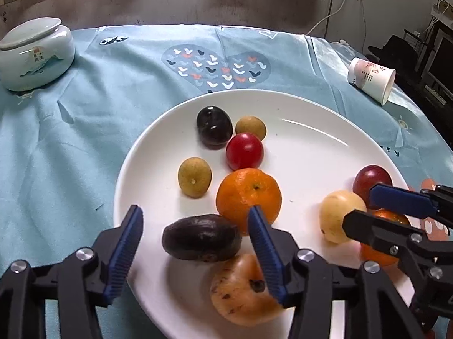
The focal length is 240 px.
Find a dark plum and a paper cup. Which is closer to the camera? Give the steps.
Dark plum: at (214, 127), depth ≈ 19.9 cm
Paper cup: at (372, 80), depth ≈ 30.6 cm
Comparison: 19.9 < 30.6
Closer to the camera: dark plum
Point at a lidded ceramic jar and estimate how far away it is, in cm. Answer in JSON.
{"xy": [35, 55], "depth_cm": 24.6}
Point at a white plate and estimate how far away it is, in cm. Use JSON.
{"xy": [309, 143], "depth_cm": 22.5}
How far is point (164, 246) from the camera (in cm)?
12.5
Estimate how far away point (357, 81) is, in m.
0.34
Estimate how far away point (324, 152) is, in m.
0.22
